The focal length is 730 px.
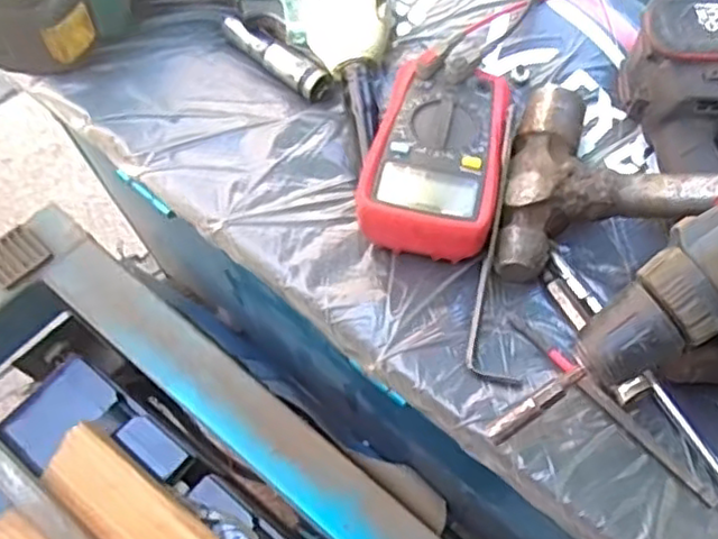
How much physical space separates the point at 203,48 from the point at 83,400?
13.26 inches

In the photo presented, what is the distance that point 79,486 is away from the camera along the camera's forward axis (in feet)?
2.014

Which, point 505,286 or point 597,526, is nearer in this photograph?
point 597,526

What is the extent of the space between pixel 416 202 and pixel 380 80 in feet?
0.397

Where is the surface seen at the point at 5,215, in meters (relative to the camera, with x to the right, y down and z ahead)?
(-0.558, -0.087, 1.273)

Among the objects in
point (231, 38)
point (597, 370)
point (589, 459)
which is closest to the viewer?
point (597, 370)

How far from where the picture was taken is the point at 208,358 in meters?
0.594

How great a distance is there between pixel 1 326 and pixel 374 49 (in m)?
0.391

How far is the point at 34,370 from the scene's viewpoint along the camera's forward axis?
0.799 meters

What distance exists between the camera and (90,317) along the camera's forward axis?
24.20 inches

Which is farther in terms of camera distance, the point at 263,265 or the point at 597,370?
the point at 263,265

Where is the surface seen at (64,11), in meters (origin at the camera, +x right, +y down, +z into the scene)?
(-0.167, -0.148, 0.454)

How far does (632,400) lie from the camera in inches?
15.40

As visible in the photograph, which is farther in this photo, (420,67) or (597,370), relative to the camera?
(420,67)

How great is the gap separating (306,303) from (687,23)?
28.4cm

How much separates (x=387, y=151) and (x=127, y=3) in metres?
0.199

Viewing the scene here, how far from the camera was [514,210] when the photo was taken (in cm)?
42.2

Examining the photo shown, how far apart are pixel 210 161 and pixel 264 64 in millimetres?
79

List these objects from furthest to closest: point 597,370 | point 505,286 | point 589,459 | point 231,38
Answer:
1. point 231,38
2. point 505,286
3. point 589,459
4. point 597,370

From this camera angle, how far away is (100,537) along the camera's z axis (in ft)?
1.977

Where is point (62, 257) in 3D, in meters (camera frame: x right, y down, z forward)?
(-0.236, -0.009, 0.637)

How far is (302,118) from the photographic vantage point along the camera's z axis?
1.572ft

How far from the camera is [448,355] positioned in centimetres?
41.2
